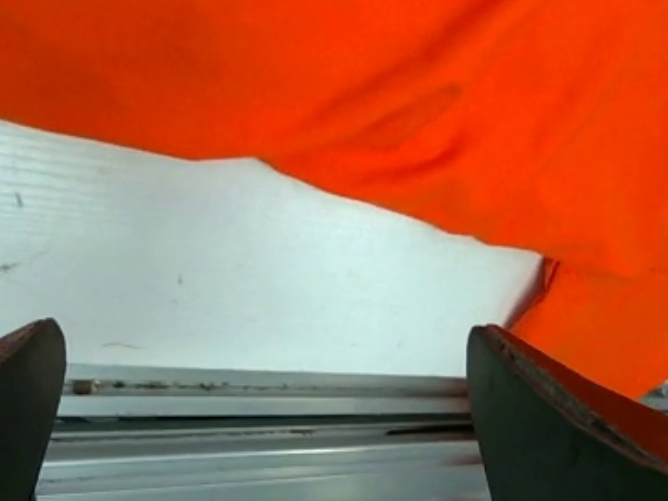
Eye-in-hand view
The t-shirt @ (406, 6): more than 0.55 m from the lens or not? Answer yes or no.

No.

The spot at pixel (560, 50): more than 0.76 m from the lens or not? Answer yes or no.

No.

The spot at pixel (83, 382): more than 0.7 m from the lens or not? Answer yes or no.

No.

